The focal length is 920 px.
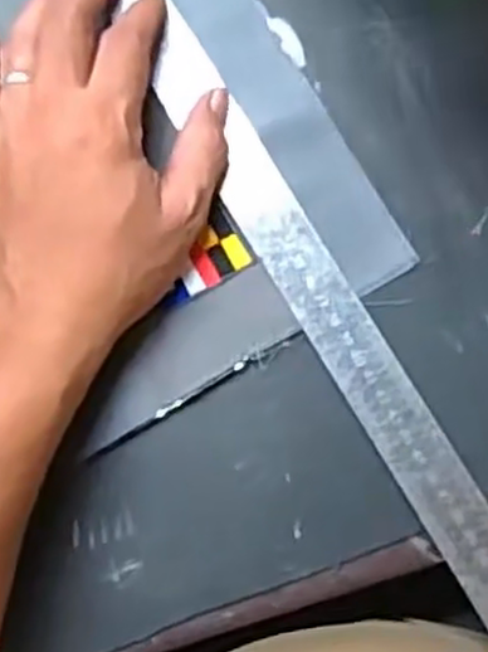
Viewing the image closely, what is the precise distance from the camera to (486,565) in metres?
0.395

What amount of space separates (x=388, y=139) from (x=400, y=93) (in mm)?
22

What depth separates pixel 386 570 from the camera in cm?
40.6

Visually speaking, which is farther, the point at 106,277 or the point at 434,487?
the point at 434,487

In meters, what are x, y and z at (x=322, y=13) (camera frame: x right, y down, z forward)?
(0.036, -0.145, 0.418)

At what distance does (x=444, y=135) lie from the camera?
415mm

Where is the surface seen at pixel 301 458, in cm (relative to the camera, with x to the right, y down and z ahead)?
(2.5, 5.7, 40.4)

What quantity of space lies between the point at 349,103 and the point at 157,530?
0.679 ft

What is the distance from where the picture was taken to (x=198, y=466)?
40.5 cm

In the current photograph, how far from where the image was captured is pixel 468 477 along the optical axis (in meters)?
0.399

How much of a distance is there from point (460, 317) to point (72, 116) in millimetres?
189

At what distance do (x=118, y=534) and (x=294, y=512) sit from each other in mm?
76

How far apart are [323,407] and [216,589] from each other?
90 mm

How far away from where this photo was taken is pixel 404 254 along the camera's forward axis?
409 millimetres

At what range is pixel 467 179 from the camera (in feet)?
1.362

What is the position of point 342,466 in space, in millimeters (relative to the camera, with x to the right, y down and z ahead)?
(43, 60, 402)

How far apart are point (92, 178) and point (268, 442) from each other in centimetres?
13.7

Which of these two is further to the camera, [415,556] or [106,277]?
[415,556]

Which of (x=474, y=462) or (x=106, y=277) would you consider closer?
(x=106, y=277)

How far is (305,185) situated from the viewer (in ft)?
1.352

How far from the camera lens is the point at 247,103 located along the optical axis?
0.416 metres
